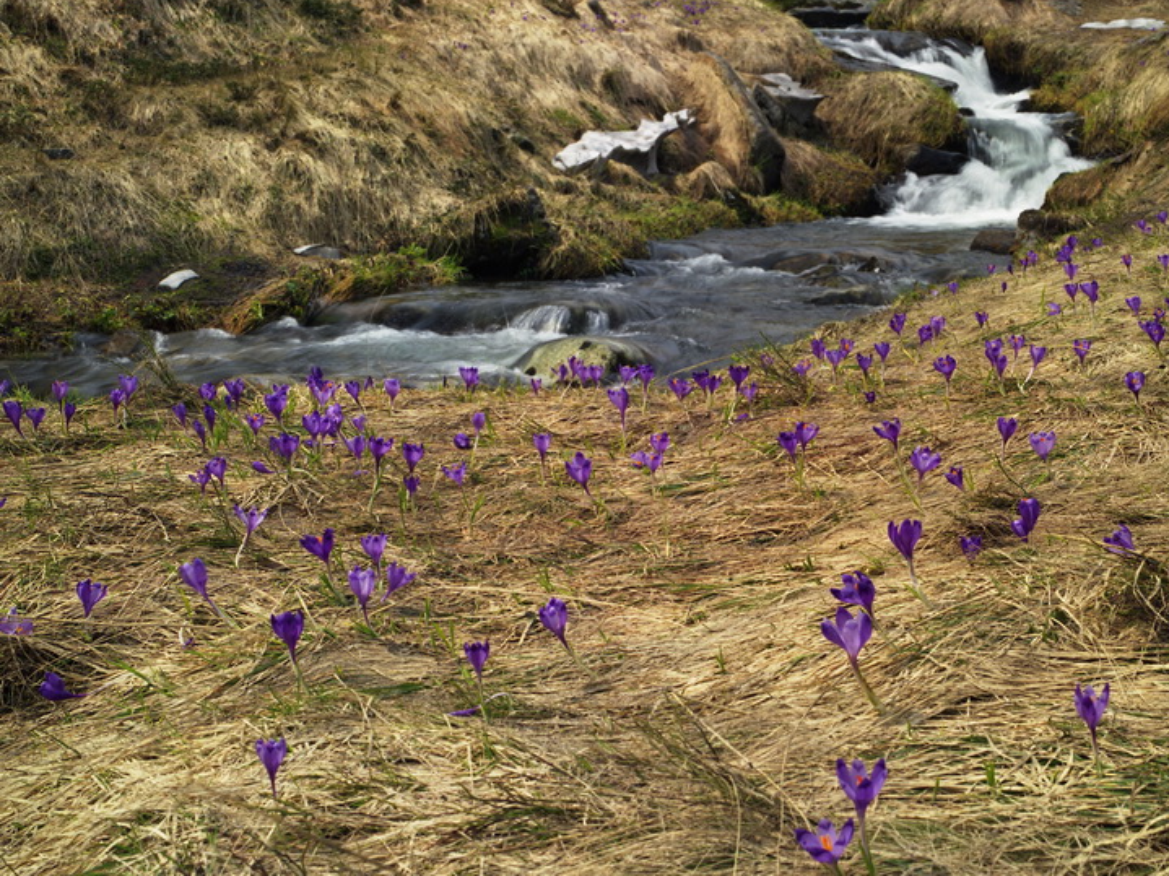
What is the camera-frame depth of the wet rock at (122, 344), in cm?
714.1
